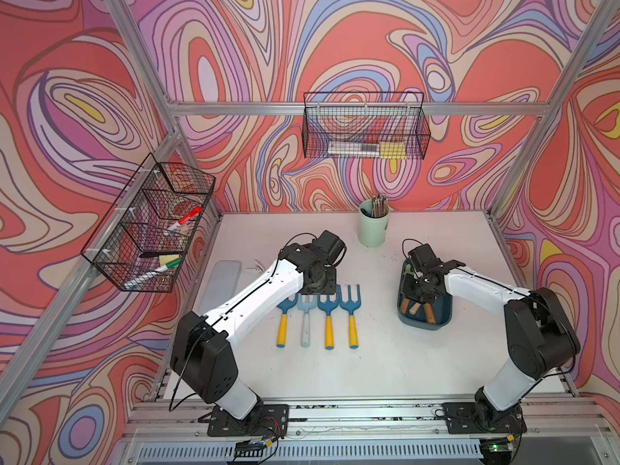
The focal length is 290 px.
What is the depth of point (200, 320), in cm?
44.7
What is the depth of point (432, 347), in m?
0.88
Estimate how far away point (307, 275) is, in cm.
57.0
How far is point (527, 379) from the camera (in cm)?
51.4
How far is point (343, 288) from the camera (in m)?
1.00
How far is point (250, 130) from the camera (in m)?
0.99
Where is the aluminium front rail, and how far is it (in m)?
(399, 431), 0.743 m
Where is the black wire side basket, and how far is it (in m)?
(140, 245), 0.752 m
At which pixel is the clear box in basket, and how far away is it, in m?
(346, 149), 0.835 m
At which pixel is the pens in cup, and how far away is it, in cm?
(379, 202), 101.1 cm
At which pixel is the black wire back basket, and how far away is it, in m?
(360, 125), 0.983 m
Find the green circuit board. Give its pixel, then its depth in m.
(250, 448), 0.715 m
